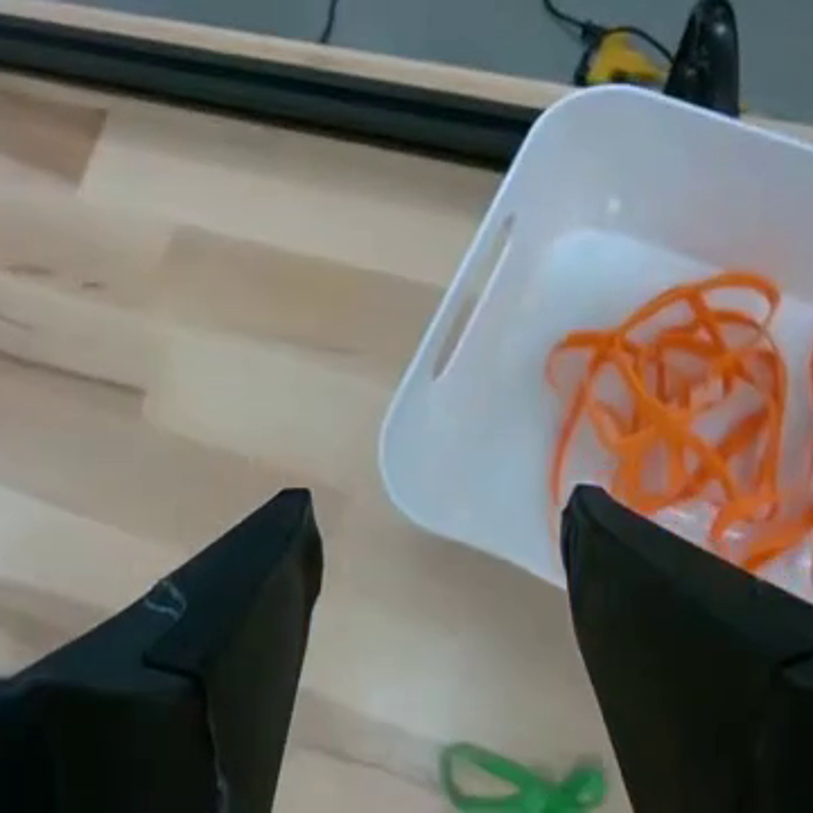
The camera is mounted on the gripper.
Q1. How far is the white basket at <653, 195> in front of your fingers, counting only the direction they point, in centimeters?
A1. 16.2 cm

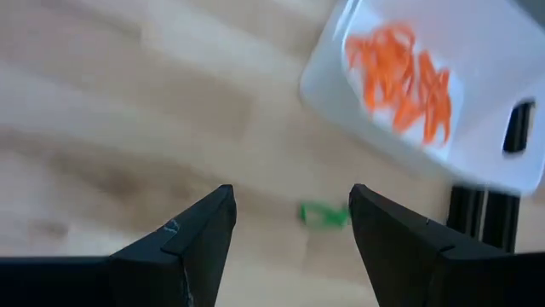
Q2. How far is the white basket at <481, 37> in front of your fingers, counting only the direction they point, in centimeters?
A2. 17.8 cm

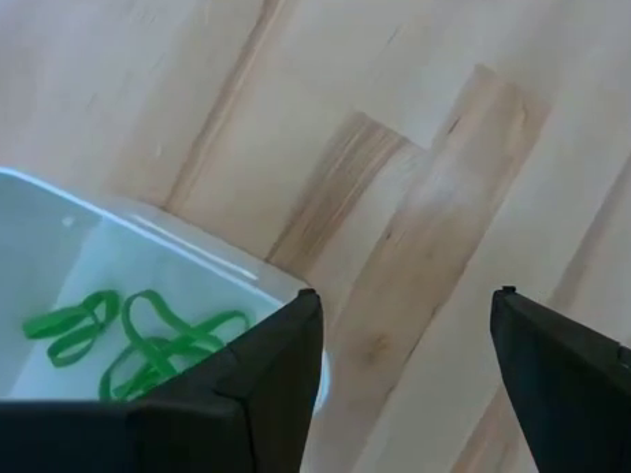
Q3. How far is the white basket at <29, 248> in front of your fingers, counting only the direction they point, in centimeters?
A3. 7.9 cm

